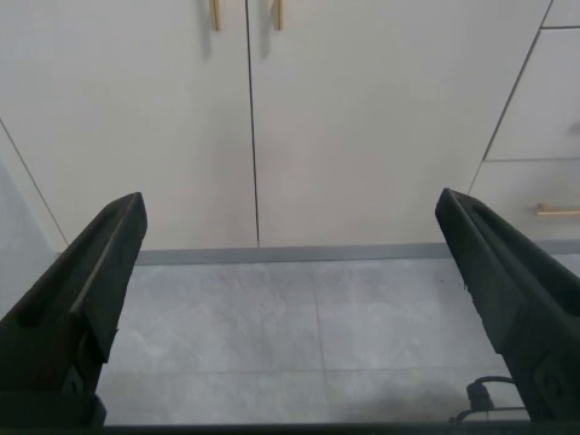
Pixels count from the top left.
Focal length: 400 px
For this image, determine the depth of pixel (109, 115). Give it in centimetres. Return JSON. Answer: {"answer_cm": 62.5}
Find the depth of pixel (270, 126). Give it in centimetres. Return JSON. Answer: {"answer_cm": 66.8}
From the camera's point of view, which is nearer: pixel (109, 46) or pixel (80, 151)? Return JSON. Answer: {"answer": "pixel (109, 46)"}
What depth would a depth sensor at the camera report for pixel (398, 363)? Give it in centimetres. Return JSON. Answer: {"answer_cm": 81.7}
